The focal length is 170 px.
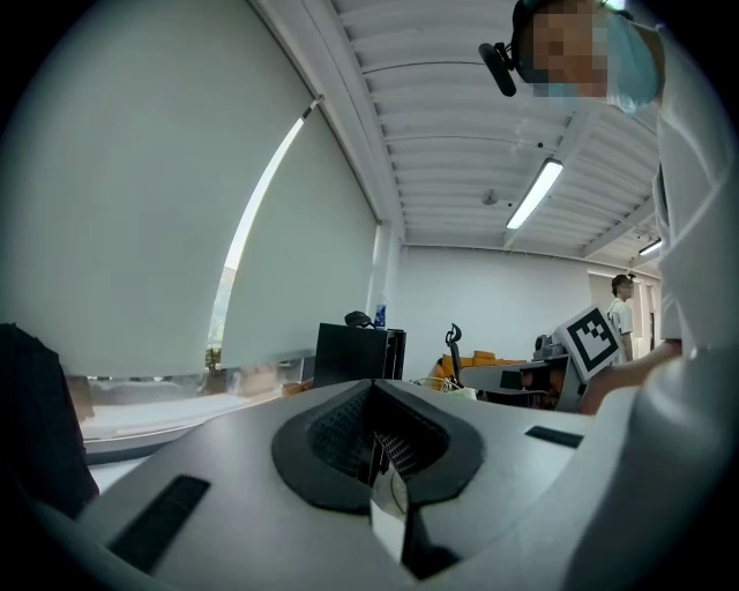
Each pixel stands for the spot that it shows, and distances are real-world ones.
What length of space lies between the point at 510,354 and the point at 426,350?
1532 mm

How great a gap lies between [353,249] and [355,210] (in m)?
0.421

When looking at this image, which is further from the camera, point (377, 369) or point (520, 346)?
point (520, 346)

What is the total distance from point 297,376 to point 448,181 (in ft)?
8.913

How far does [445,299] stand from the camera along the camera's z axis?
299.9 cm

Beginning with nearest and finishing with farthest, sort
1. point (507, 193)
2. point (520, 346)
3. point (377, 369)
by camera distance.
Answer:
point (377, 369) → point (507, 193) → point (520, 346)

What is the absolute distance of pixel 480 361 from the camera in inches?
94.40

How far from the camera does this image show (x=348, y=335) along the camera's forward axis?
0.801 m

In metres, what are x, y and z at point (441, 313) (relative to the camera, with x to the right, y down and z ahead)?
(1.282, 0.343, 2.962)

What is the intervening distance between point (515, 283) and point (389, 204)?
2.686 m

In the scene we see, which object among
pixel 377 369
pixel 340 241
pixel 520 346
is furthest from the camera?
pixel 520 346

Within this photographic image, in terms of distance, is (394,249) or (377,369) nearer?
(377,369)

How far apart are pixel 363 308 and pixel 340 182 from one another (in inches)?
55.15

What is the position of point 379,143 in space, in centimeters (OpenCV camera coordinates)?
(9.6, -150.5, 141.6)

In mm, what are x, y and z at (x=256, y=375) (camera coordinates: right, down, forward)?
(-828, 601, 1081)

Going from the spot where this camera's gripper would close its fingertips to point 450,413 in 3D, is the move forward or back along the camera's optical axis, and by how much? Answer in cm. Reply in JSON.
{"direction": "back", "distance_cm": 4.9}

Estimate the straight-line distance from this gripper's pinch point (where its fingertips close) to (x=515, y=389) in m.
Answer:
0.164

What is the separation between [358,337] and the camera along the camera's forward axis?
2.577ft

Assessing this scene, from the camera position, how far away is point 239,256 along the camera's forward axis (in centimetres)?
64.5

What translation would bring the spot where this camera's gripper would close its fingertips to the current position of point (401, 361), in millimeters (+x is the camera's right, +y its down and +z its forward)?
(192, 376, 941)

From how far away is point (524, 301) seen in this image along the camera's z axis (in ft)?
8.424

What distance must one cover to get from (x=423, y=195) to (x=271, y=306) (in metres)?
2.393

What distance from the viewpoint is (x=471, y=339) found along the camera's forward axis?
2.723 meters

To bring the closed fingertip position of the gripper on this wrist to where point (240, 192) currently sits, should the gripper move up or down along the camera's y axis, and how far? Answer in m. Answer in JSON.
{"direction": "up", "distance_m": 0.503}

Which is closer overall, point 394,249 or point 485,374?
point 485,374

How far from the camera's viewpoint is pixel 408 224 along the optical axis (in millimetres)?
3020

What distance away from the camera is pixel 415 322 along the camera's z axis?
119.96 inches
